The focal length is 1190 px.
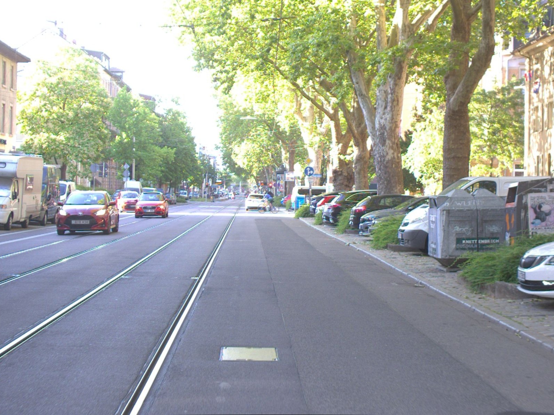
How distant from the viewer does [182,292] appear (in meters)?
17.3

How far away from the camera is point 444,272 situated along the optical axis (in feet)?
74.9

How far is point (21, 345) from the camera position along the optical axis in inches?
450

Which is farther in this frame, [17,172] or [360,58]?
[360,58]

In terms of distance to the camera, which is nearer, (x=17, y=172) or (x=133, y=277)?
(x=133, y=277)

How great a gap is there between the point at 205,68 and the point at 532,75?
27.0 metres

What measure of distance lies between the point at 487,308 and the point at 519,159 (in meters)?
61.6

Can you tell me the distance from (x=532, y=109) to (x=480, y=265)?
191 feet

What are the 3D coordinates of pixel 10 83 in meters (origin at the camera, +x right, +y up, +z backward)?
(-16.39, 7.60, -72.87)

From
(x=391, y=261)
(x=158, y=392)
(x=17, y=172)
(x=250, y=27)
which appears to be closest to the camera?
(x=158, y=392)

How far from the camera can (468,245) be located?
23.4 meters

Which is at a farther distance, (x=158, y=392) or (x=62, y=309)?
(x=62, y=309)

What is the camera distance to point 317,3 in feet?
180

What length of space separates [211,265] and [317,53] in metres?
33.3

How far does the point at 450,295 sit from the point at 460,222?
16.4 ft

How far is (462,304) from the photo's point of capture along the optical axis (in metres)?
17.2

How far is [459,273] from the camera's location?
2294cm

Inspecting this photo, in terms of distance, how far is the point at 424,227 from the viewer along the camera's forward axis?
2855 centimetres

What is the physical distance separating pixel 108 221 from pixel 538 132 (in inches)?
1546

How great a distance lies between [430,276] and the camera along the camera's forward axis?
2207cm

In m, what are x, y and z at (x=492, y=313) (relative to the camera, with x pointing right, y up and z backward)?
(2.88, -1.40, -15.86)

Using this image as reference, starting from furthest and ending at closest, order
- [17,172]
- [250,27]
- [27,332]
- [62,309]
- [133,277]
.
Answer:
[250,27] > [17,172] > [133,277] > [62,309] > [27,332]

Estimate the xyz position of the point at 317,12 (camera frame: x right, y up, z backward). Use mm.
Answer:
(1958, 9398, -57483)
